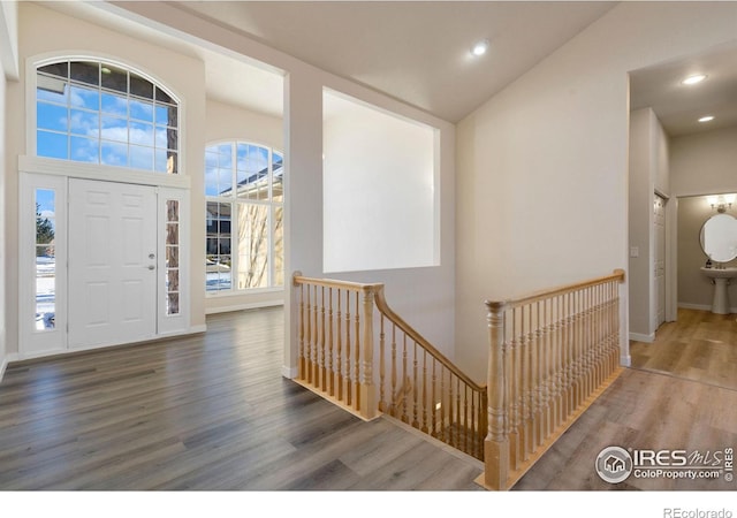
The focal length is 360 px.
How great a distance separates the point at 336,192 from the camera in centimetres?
709

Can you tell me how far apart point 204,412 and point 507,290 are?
3725mm

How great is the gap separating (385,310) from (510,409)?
42.1 inches

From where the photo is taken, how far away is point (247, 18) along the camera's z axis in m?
2.85

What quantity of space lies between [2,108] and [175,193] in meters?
1.76

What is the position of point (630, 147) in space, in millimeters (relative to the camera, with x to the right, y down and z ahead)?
(3464, -1469, 4715)

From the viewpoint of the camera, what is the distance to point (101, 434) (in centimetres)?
228

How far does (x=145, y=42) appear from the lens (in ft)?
14.7

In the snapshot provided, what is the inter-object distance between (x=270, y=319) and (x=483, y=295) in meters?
3.42

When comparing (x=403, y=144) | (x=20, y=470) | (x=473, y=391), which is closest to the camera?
(x=20, y=470)

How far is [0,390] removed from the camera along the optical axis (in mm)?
2930

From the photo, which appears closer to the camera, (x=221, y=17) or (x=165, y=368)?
(x=221, y=17)

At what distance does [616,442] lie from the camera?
2.32m

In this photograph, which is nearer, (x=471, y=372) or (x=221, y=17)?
(x=221, y=17)

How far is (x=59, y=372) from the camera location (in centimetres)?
338

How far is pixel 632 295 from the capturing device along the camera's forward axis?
466cm

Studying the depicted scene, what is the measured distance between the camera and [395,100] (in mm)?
4238

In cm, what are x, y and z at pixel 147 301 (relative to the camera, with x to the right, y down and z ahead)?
(-283, 54, 458)

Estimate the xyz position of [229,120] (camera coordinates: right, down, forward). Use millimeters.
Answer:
(-2591, -2591, 6660)

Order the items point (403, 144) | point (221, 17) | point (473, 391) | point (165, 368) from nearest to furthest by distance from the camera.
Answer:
1. point (221, 17)
2. point (165, 368)
3. point (473, 391)
4. point (403, 144)

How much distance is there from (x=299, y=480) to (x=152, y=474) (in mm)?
781

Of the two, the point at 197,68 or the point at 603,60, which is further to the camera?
the point at 197,68

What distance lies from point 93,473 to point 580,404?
3290mm
